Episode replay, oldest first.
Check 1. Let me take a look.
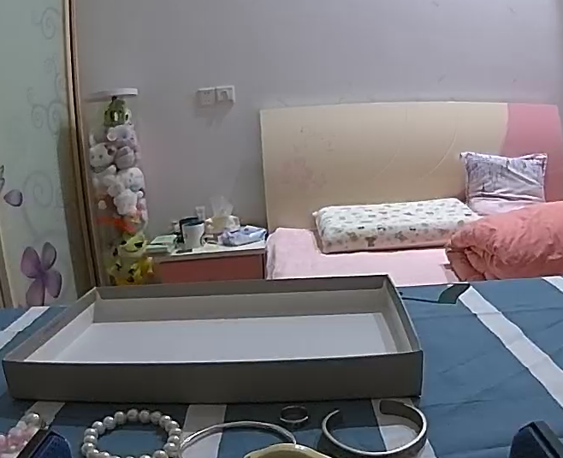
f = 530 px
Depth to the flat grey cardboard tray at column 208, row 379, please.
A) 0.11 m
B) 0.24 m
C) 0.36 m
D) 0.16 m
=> C)
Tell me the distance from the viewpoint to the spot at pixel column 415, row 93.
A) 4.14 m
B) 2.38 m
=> B)
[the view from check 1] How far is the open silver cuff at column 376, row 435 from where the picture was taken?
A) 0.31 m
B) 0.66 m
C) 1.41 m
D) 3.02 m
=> A)
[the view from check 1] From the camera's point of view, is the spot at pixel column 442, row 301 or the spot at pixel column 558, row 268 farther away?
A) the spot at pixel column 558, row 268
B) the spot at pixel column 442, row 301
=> A)
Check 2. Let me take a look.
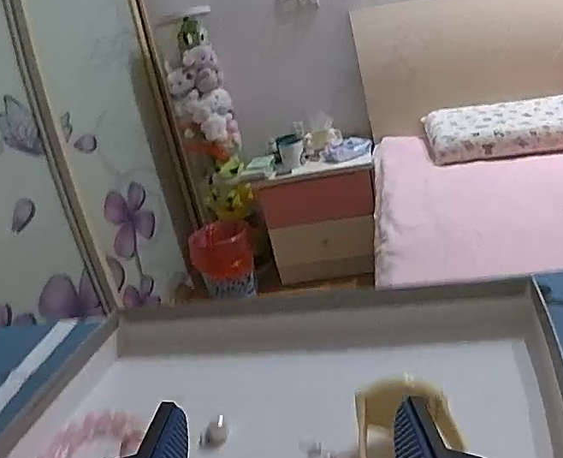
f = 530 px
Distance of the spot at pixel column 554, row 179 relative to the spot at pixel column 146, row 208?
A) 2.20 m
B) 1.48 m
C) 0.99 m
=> B)
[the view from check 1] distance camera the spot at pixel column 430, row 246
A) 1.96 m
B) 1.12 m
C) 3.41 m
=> A)
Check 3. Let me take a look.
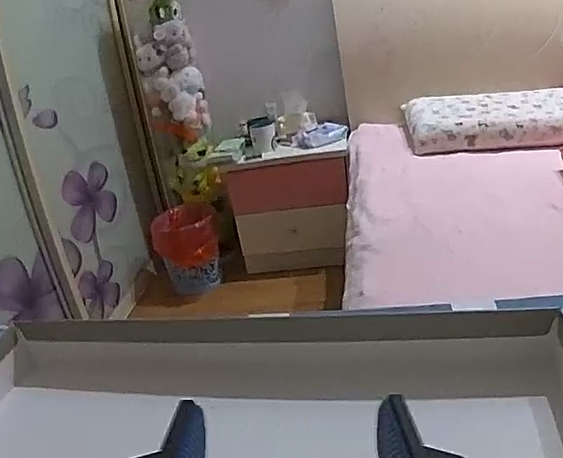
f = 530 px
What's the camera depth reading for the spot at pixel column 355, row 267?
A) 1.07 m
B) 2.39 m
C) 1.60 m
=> A)
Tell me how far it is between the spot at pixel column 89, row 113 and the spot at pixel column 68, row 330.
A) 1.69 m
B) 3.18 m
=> A)
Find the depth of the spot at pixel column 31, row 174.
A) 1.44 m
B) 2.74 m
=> A)
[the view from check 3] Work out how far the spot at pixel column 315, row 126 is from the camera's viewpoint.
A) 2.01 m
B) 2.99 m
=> A)
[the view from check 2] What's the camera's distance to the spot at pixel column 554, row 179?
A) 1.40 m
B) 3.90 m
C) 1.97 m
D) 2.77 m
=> A)
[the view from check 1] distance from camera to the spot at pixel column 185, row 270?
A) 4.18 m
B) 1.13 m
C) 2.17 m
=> C)
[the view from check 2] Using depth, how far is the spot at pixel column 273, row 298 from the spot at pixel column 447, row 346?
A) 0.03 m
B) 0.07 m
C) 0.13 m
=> C)
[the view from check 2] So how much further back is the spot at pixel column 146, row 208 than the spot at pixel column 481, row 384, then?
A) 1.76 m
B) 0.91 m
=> A)
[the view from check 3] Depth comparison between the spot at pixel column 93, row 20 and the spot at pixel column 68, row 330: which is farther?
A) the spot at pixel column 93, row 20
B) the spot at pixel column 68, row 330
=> A)
